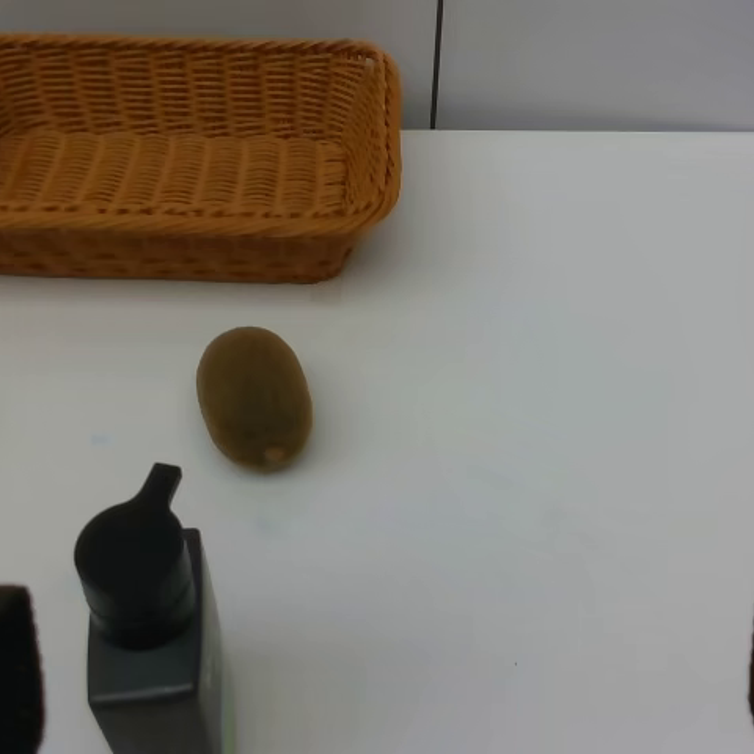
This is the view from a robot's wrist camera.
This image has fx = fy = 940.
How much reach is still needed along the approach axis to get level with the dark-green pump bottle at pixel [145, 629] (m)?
0.128 meters.
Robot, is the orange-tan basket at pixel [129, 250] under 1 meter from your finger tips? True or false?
True.
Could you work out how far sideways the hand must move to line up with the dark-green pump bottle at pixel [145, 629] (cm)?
6.7 centimeters left.
